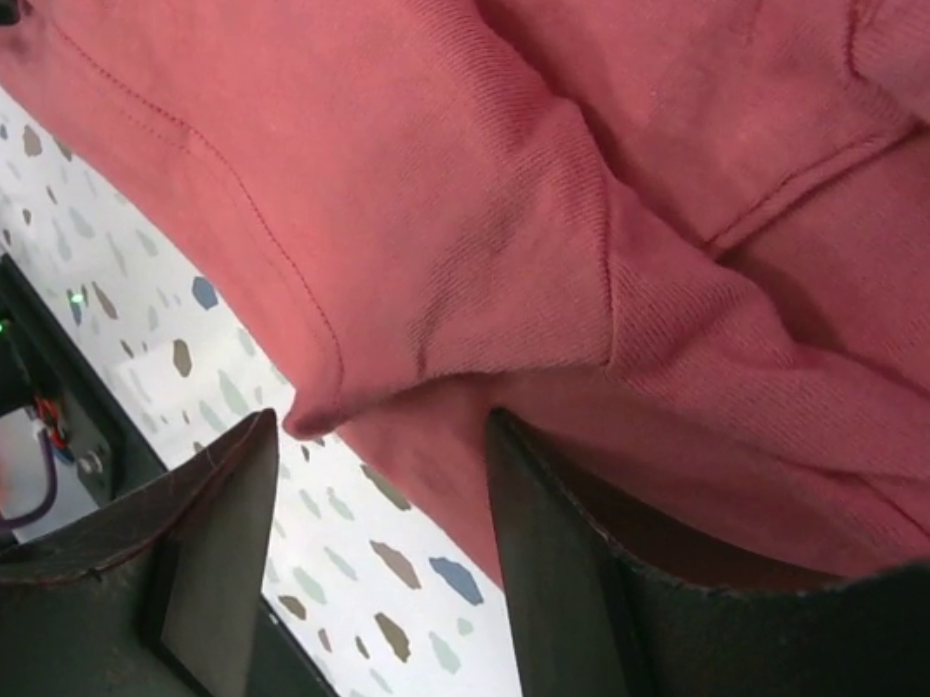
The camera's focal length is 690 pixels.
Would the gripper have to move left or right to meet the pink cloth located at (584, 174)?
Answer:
right
